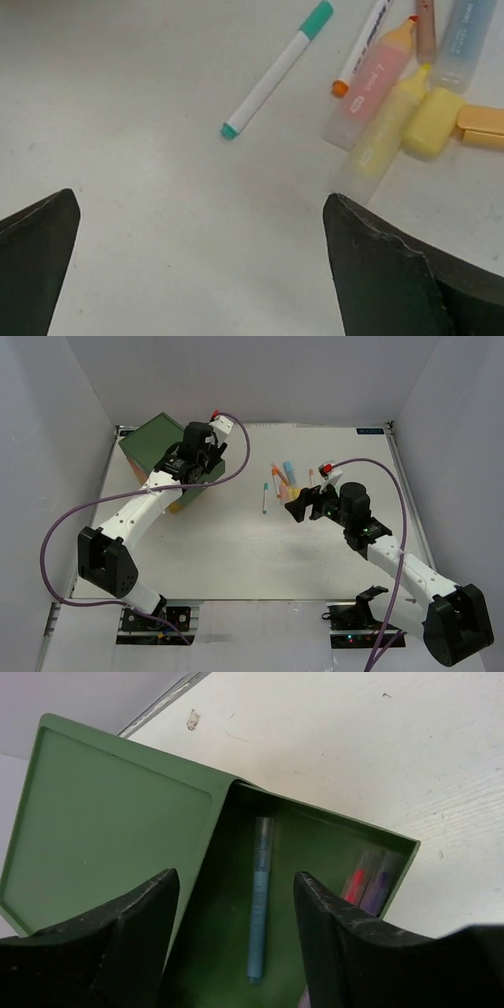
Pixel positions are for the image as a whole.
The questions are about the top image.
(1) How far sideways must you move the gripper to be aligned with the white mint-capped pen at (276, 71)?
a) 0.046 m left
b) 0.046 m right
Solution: b
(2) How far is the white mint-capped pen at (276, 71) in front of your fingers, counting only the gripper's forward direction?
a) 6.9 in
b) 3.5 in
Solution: a
